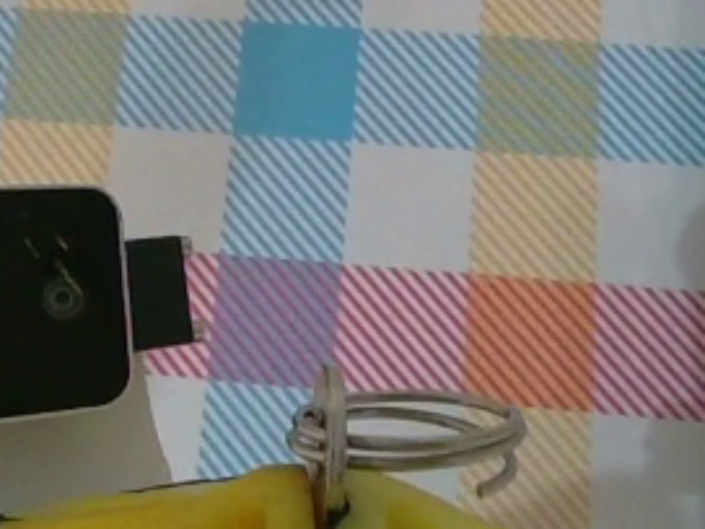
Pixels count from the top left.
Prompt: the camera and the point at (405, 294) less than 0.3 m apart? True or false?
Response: False

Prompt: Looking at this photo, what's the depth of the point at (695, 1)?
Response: 0.738 m

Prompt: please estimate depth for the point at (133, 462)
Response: 0.206 m

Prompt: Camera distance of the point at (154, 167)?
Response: 0.725 m

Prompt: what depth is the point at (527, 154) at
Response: 0.725 m

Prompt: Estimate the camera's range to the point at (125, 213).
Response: 0.722 m

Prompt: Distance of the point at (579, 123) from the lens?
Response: 0.727 m

